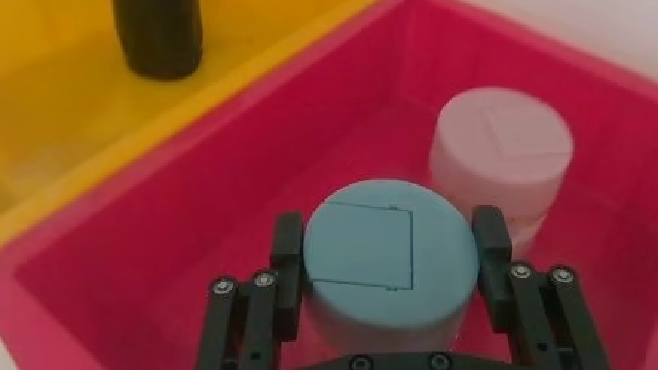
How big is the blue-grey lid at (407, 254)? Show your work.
Physical size ~ 4.6 cm
Edges: (305, 254), (476, 254)
Size in pixels = 476 - 305 = 171 px
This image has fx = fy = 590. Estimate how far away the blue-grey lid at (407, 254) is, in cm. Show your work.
Distance from the camera = focal length * physical size / size in pixels = 590 * 4.6 / 171 = 15.9 cm
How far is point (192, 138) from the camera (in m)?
0.221
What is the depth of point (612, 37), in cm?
34.5
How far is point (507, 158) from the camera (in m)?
0.207
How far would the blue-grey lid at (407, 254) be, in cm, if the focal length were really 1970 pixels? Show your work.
Distance from the camera = focal length * physical size / size in pixels = 1970 * 4.6 / 171 = 53.0 cm
